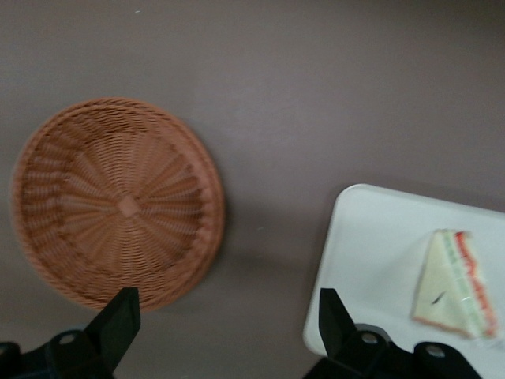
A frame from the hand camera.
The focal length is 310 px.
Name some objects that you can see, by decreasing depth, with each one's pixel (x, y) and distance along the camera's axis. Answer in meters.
- brown wicker basket: [109, 195]; 0.448 m
- white tray: [378, 238]; 0.446 m

